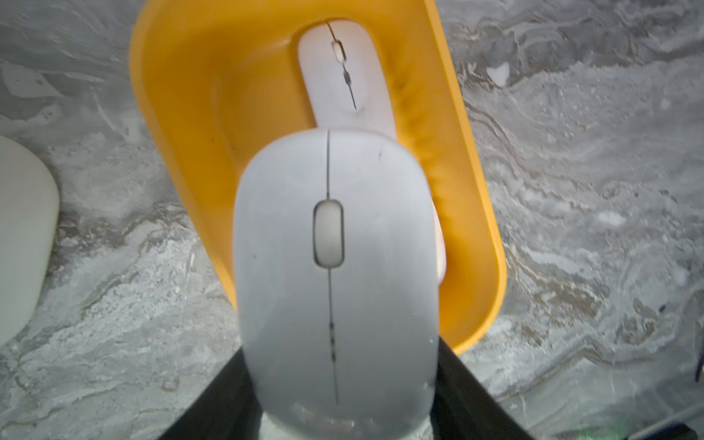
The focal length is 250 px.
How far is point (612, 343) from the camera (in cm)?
26.2
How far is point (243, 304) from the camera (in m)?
0.069
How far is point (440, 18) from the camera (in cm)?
19.7
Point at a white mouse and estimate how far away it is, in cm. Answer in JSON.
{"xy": [338, 58], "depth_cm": 18.3}
